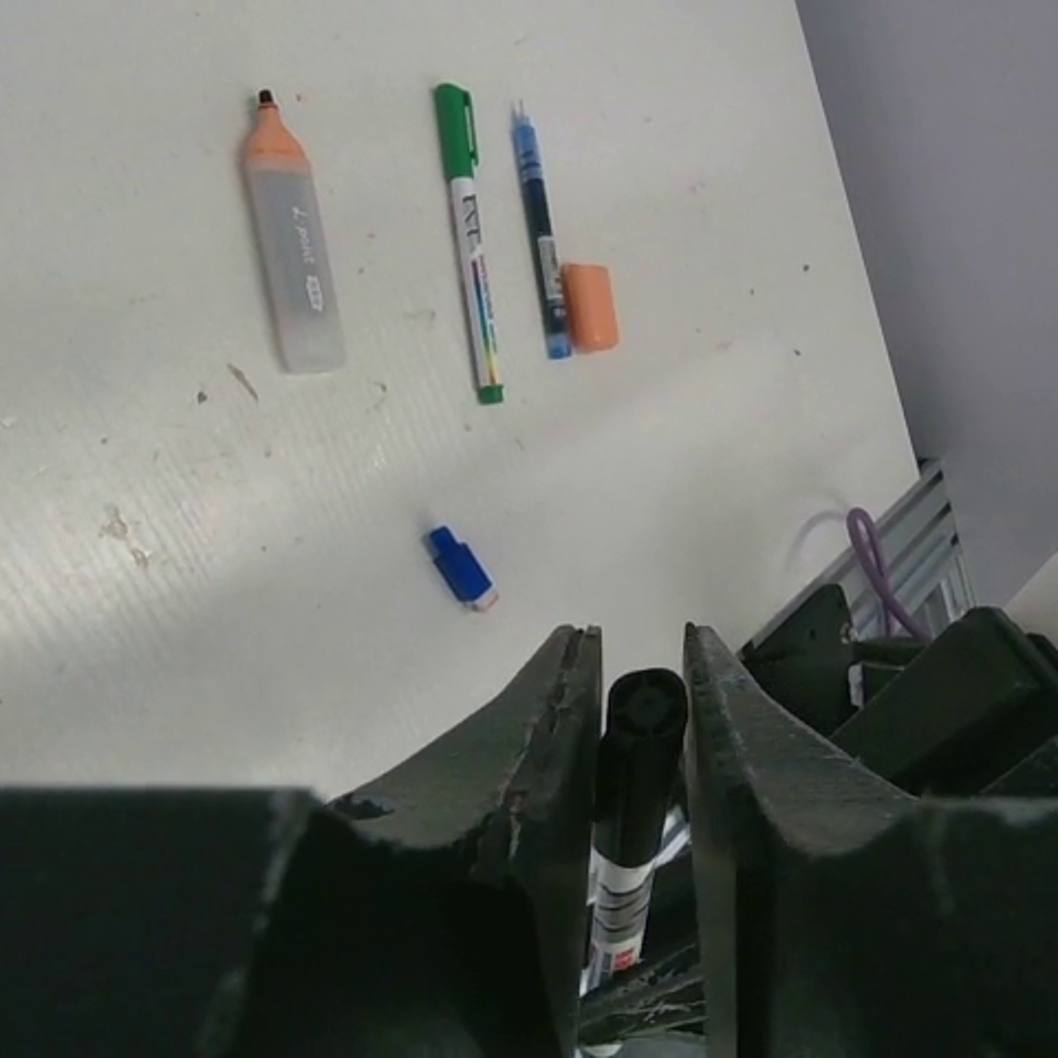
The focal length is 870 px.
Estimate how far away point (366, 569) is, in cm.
34.5
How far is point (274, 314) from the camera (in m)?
0.32
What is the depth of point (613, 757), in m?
0.13
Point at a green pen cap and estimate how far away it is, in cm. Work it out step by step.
Position in the image: (450, 100)
Opposite edges: (450, 85), (463, 177)
Size in pixels = sqrt((463 - 450)^2 + (177 - 85)^2) = 93 px
True size: about 4.0 cm
Distance = focal length * true size / size in pixels = 870 * 4.0 / 93 = 37.4 cm
